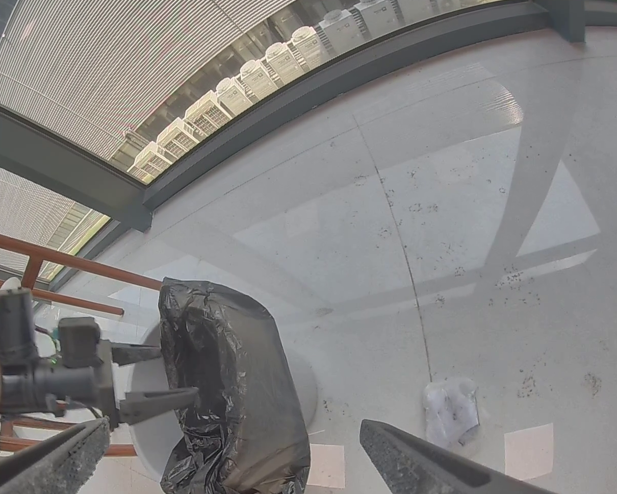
Q1. Please tell me the depth of the point at (56, 184) as seen from the camera.
A: 262 cm
B: 160 cm
C: 60 cm
D: 98 cm
A1. C

Q2. whats closer to the camera the point at (463, 312) or the point at (354, 159)
A: the point at (354, 159)
B: the point at (463, 312)
A2. B

Q3. Estimate how far from the lens the point at (368, 176) is.
A: 56 cm
B: 97 cm
A3. A

Q4. Camera-to-point at (221, 426) range?
A: 22 cm
B: 44 cm
A4. A

Q5. Could you tell me how far apart the point at (270, 422) and the point at (354, 159) really are?
A: 53 cm
B: 26 cm
A5. A

Q6. How far is the point at (59, 150) from me, looking through this camera?
A: 61 cm
B: 34 cm
C: 108 cm
D: 19 cm
A6. A

